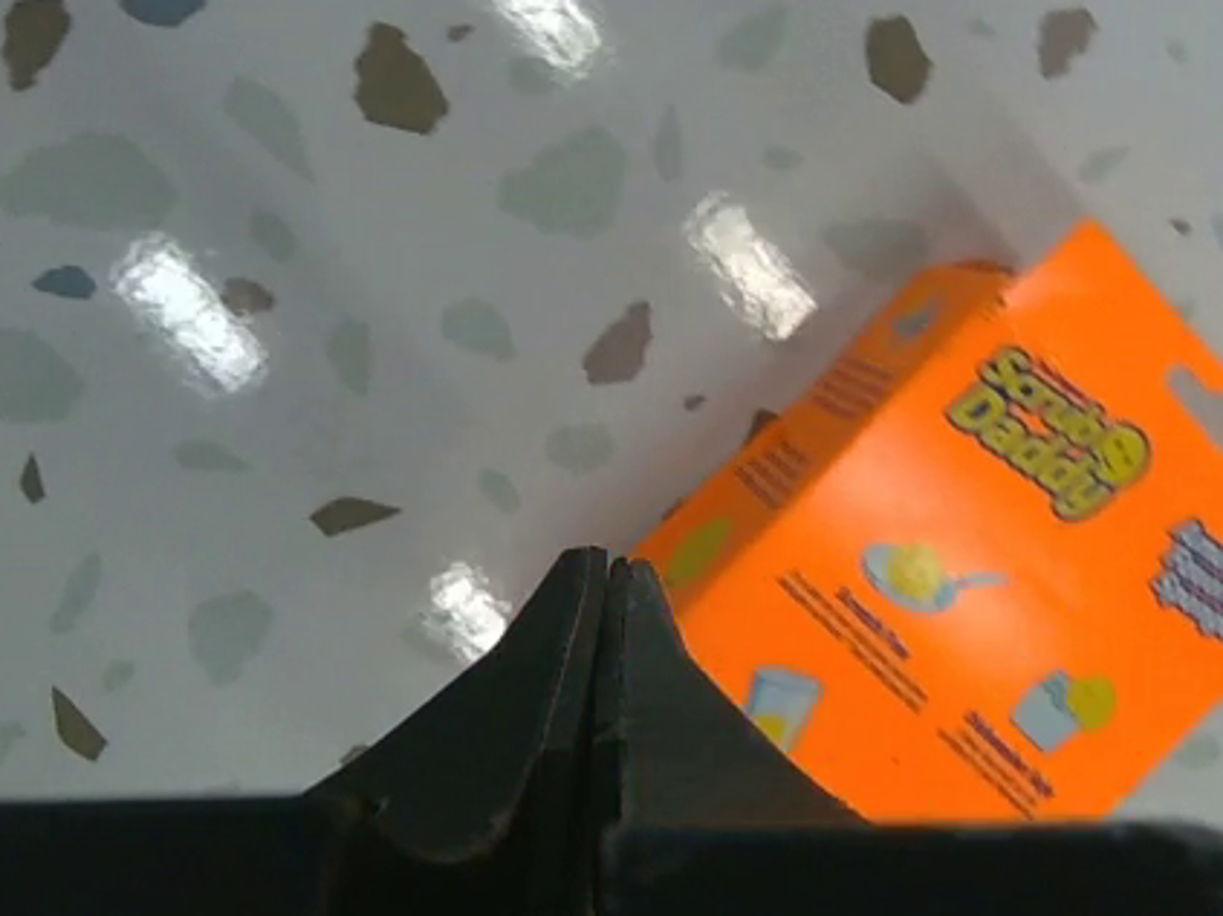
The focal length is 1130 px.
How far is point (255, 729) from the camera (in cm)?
25.1
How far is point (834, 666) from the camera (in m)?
0.221
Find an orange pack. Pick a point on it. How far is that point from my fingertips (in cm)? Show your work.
Where the fingertips would meet: at (606, 577), depth ≈ 14.8 cm
Orange pack: at (981, 576), depth ≈ 22.3 cm
Forward = object depth - fingertip depth = 22.3 - 14.8 = 7.5 cm
Right of the fingertips ≈ 7.0 cm
Down from the fingertips ≈ 1.2 cm
Total distance = sqrt(forward^2 + right^2 + down^2) = sqrt(7.5^2 + 7.0^2 + 1.2^2) = 10.3 cm
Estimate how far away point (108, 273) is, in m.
0.230
